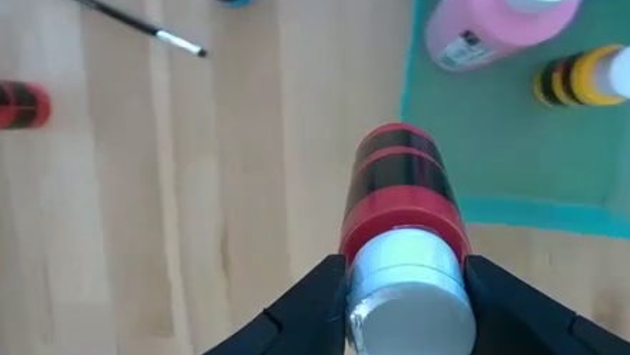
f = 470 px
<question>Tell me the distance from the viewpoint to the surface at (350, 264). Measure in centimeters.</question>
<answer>10.7 centimeters</answer>
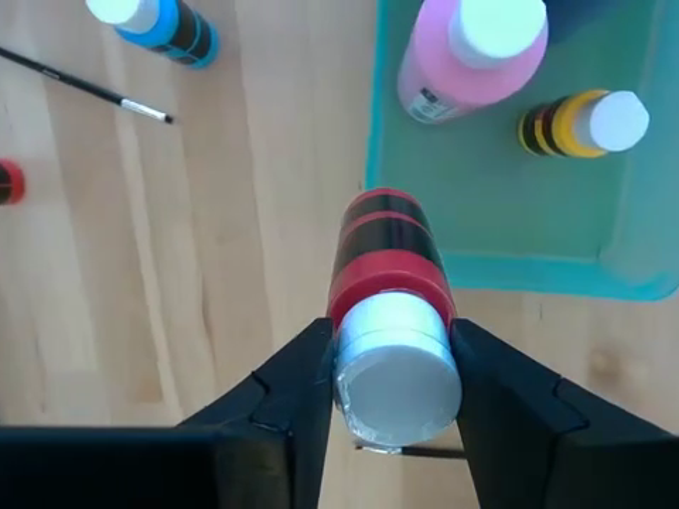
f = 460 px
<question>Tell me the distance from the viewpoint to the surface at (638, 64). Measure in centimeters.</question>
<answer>29.1 centimeters</answer>
